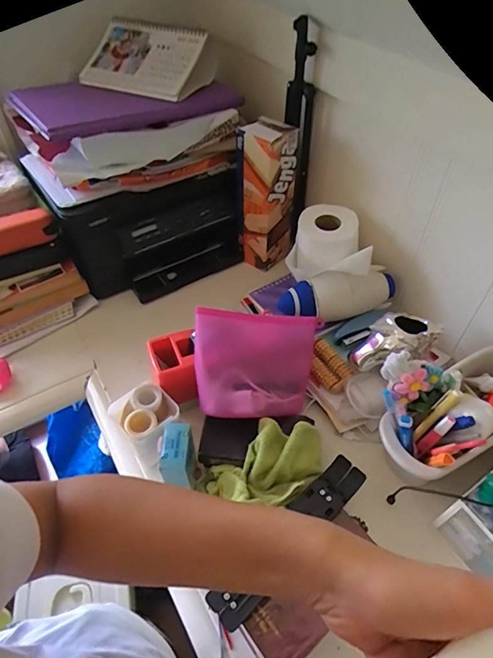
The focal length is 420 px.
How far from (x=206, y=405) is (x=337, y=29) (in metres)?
0.569

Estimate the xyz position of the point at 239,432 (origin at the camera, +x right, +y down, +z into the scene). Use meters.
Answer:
(-0.009, 0.139, 0.557)

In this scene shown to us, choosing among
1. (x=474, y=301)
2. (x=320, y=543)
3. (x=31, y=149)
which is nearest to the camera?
(x=320, y=543)

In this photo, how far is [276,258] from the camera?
2.870 feet

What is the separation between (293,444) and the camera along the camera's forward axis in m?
0.543

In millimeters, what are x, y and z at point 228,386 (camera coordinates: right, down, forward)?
(-25, 80, 581)

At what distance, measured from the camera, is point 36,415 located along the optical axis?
685 millimetres

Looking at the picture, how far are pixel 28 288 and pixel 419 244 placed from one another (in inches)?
25.94

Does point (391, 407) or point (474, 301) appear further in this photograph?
point (474, 301)

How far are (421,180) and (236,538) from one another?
561 mm

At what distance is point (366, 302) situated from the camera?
68.9 centimetres

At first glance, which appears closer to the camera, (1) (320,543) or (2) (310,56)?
(1) (320,543)

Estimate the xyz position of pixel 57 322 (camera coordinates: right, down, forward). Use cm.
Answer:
(-35.1, -1.2, 77.1)

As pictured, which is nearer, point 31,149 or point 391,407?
point 391,407

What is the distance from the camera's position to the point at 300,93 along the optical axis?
71.3cm

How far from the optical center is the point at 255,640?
0.428 meters

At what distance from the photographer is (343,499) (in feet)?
1.689

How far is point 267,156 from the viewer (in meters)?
0.695

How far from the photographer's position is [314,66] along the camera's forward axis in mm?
680

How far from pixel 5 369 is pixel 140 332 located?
0.235m

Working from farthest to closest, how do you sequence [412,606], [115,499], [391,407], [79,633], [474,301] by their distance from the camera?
[474,301]
[391,407]
[79,633]
[115,499]
[412,606]

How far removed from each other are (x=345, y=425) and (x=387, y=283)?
0.841ft

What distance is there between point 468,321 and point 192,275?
51.2cm
